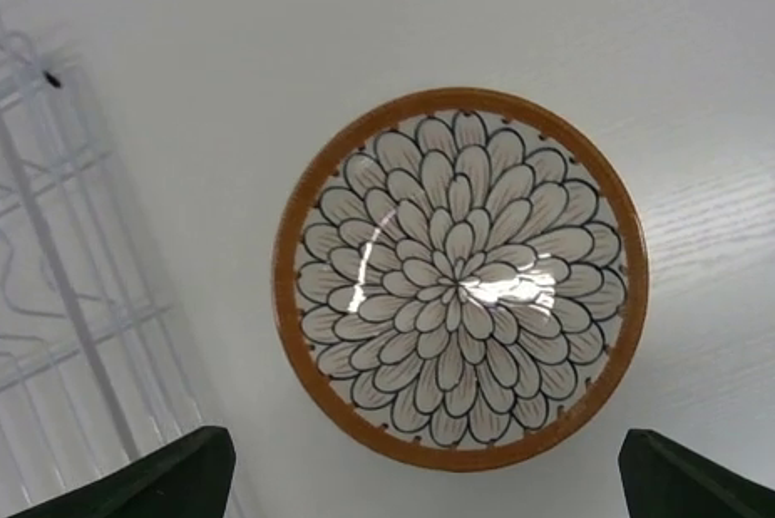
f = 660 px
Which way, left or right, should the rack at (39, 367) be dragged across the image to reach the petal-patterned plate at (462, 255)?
right
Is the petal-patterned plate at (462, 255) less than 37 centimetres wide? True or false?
true
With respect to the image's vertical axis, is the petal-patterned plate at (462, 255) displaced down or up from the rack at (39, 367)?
up
